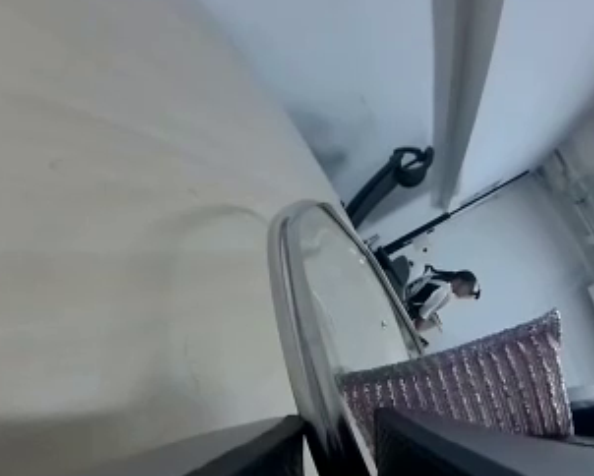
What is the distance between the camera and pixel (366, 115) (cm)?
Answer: 126.6 cm.
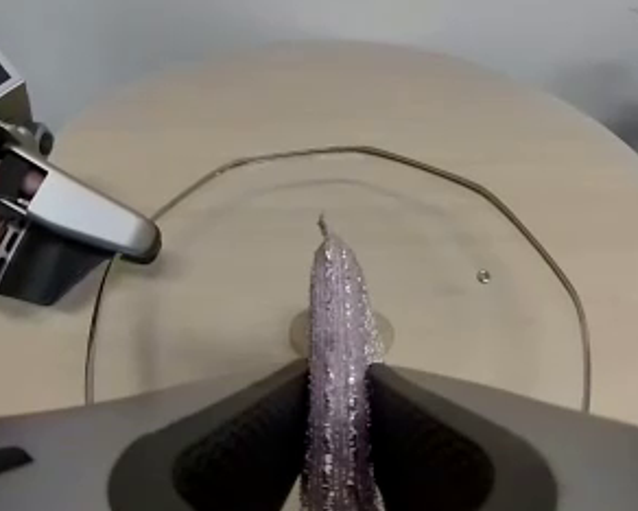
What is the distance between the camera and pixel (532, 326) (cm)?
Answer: 24.9 cm.
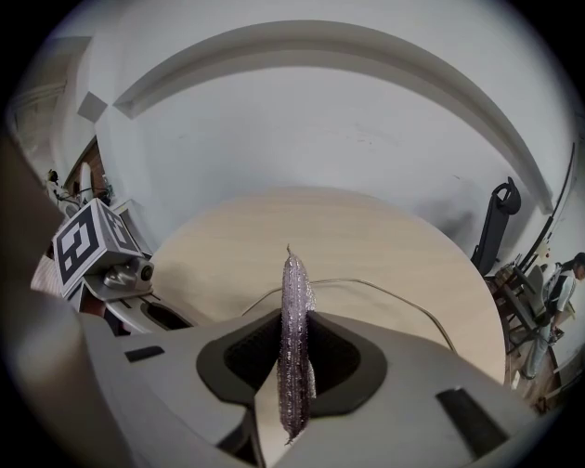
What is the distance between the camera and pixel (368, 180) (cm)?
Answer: 65.1 cm.
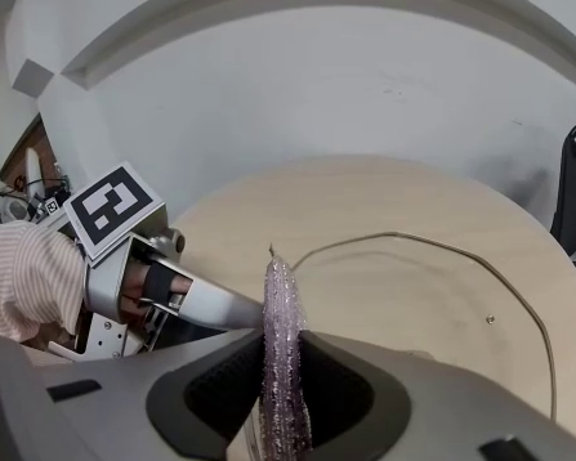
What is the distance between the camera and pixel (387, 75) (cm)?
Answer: 55.9 cm.
